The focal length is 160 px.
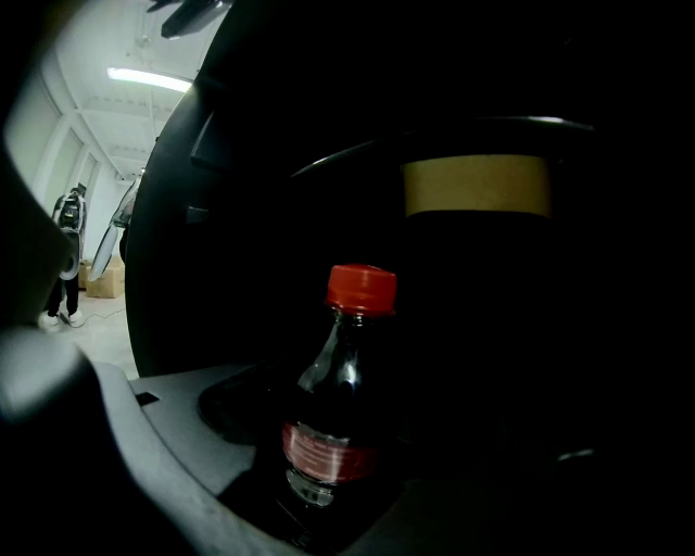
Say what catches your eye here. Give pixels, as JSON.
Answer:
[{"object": "tan band", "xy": [477, 185]}, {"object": "soda bottle", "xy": [339, 380]}, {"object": "person", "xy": [68, 256]}, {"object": "dark fridge", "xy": [175, 217]}]

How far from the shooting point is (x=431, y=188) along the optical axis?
0.10 m
